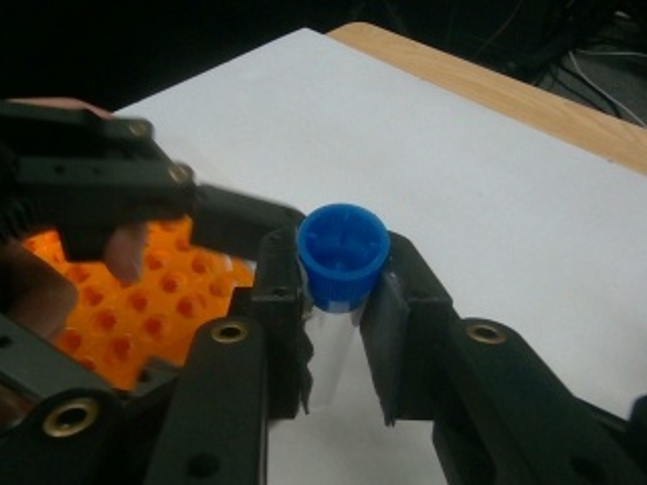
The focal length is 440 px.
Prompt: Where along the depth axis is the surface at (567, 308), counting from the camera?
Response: 29.3 cm

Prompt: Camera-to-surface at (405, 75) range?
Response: 49.3 cm

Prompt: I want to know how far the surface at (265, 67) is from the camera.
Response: 52.3 cm

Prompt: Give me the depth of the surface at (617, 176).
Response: 37.2 cm

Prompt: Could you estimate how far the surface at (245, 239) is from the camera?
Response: 13.1 cm

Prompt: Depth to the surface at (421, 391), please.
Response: 8.2 cm

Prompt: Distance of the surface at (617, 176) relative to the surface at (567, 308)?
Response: 14.7 cm

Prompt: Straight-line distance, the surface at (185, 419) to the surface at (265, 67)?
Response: 52.8 cm

